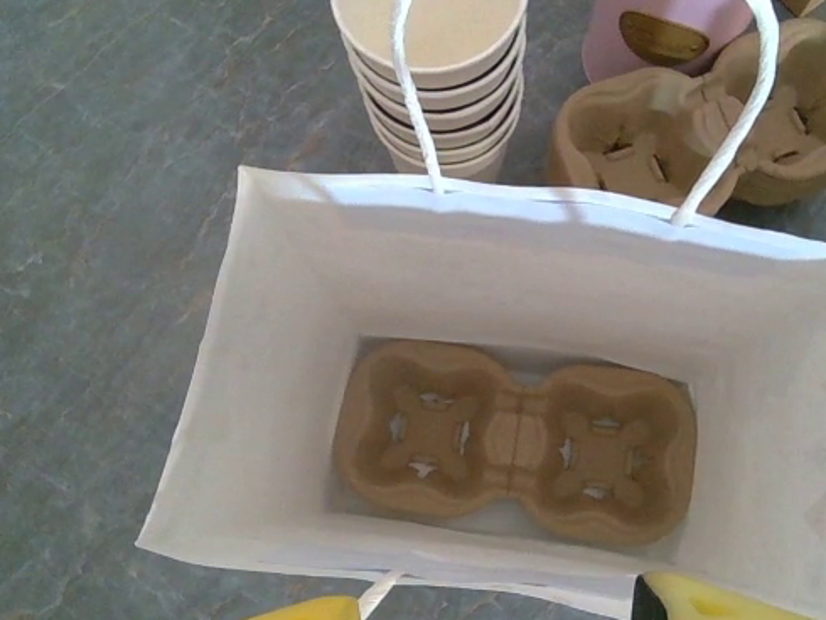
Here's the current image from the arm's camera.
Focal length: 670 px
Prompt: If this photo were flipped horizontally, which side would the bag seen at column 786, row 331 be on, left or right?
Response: left

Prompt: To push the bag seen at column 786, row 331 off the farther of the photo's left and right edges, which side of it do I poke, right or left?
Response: right

